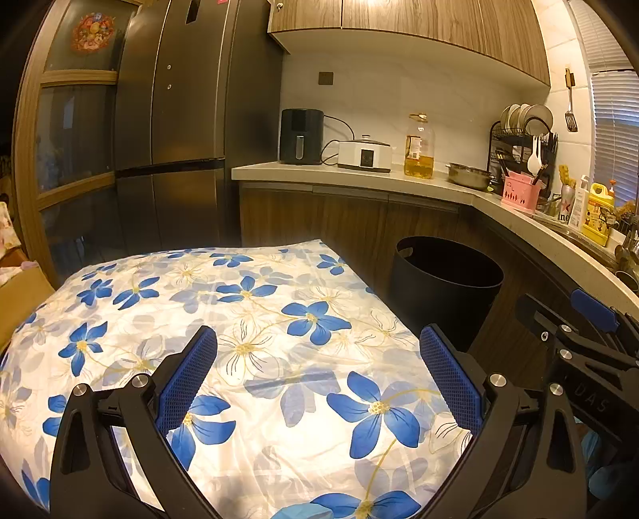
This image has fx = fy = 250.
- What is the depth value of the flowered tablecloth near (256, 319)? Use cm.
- 33.8 cm
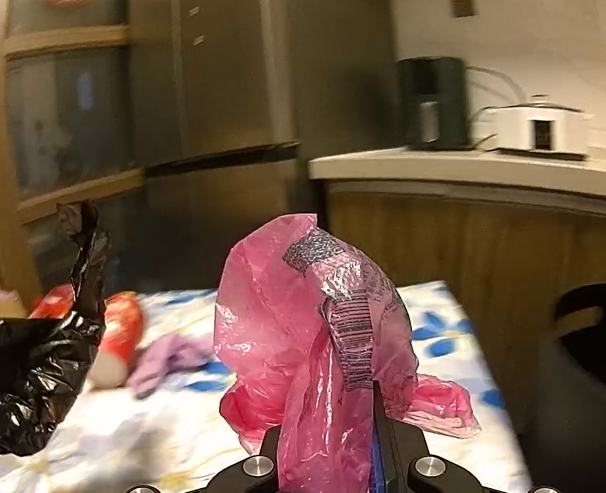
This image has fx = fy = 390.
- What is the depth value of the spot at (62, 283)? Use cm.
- 120.0 cm
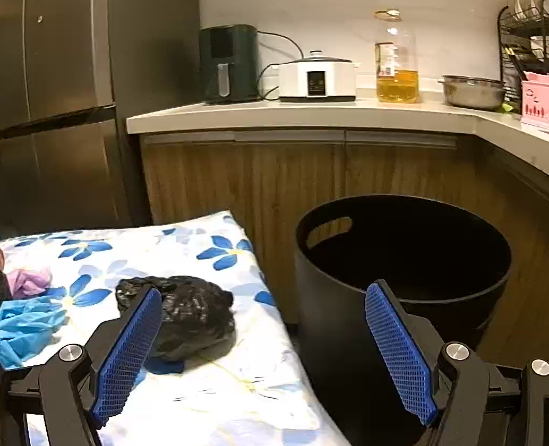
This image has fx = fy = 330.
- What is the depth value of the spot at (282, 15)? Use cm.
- 115.9 cm
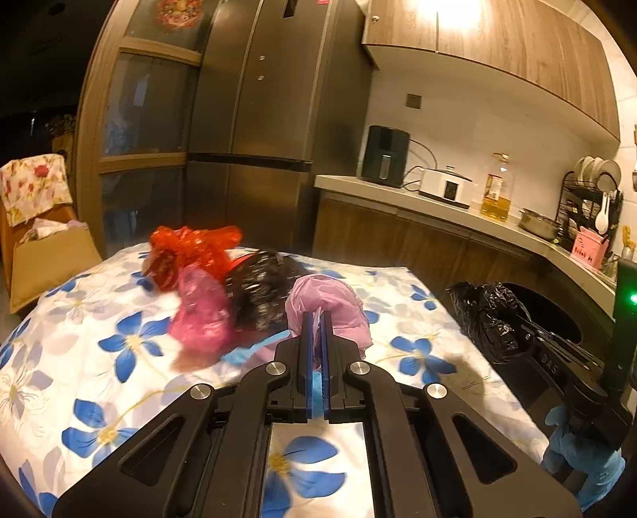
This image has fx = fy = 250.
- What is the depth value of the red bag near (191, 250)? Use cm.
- 29.0 cm
